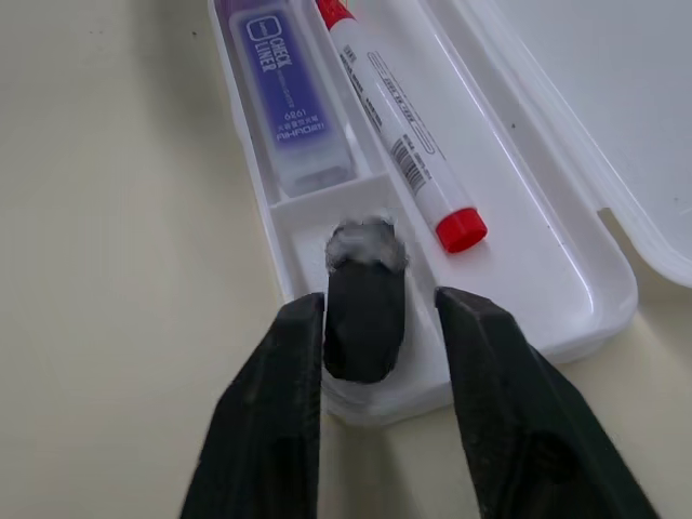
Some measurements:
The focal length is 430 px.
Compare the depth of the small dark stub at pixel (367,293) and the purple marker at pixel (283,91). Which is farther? purple marker
